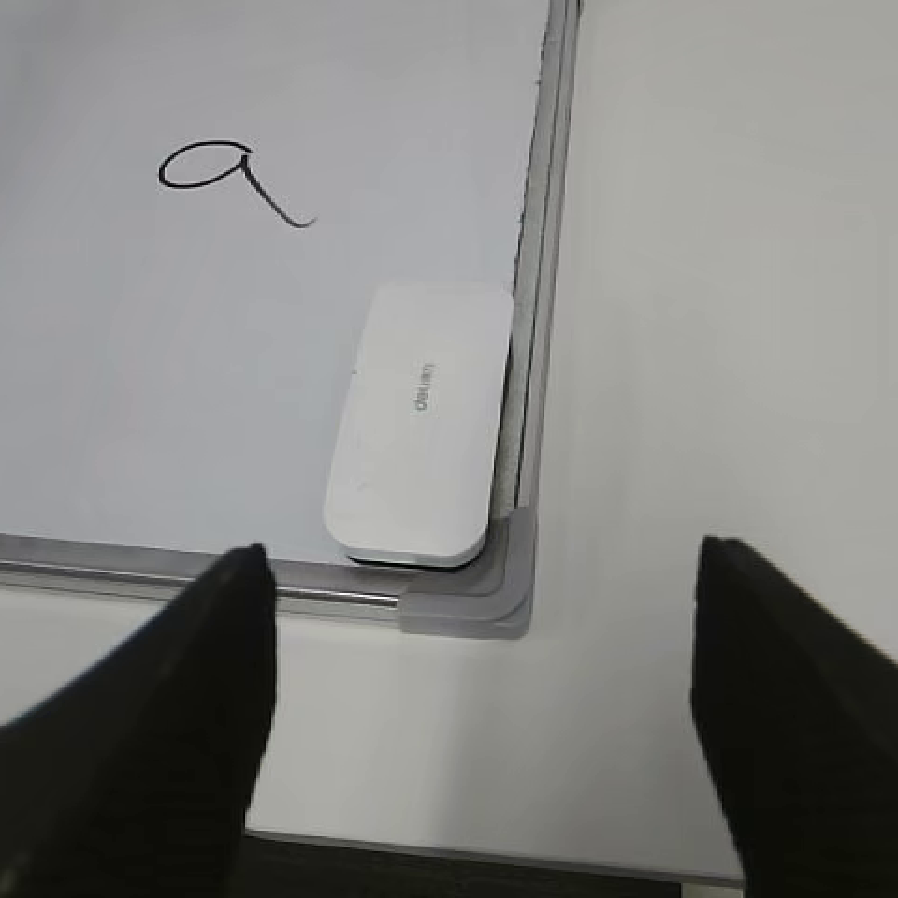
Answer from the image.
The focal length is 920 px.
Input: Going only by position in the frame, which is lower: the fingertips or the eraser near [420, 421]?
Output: the fingertips
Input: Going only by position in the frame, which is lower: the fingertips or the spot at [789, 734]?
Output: the spot at [789, 734]
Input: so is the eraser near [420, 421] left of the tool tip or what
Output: yes
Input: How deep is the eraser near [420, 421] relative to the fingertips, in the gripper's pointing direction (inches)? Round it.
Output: 9 in
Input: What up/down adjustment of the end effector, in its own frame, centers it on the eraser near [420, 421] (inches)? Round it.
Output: down 3 in
